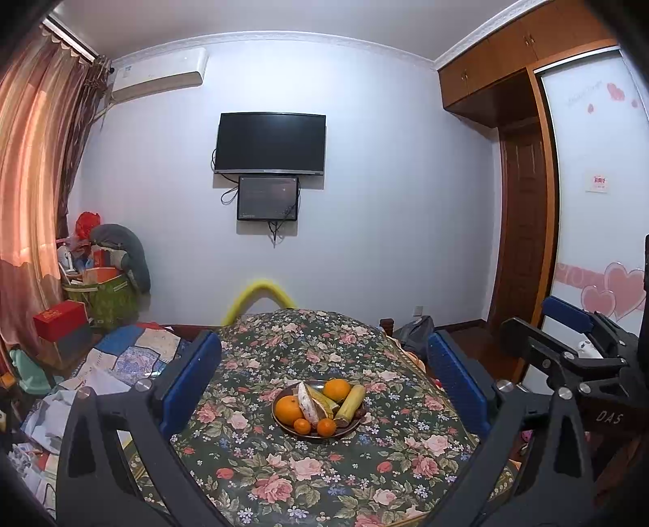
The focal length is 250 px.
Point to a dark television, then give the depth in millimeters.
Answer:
(271, 143), 1477 millimeters

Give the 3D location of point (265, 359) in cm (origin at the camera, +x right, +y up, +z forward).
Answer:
(-17.9, -29.5, 69.6)

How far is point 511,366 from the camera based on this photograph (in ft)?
4.68

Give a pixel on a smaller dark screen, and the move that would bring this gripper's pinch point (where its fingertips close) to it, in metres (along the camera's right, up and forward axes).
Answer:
(268, 199), offset (-0.365, 0.434, 1.406)

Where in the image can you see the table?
(325, 487)

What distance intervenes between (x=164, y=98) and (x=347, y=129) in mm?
1469

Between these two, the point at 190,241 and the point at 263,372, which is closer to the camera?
the point at 263,372

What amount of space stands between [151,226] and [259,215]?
83.4 centimetres

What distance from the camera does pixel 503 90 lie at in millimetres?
1103

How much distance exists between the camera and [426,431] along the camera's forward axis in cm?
40.4

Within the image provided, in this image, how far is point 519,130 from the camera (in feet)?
4.94

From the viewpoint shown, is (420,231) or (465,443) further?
(420,231)

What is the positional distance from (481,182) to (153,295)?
9.683 ft

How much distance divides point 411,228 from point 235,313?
1.45 metres

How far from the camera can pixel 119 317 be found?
1.18m

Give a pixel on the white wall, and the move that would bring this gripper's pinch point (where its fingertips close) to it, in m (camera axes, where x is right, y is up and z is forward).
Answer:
(385, 203), offset (0.446, 0.465, 1.642)

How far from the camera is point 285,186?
1.54 metres

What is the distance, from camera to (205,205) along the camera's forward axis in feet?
5.04

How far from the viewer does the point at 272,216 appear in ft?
5.12

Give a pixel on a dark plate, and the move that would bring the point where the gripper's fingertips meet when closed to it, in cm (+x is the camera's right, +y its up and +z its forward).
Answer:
(349, 428), offset (4.7, -29.2, 27.9)

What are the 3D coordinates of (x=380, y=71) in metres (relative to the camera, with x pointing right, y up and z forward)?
(0.452, 1.573, 1.584)

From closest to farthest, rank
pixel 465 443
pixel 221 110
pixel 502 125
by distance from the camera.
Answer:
pixel 465 443, pixel 221 110, pixel 502 125

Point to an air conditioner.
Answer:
[160, 75]
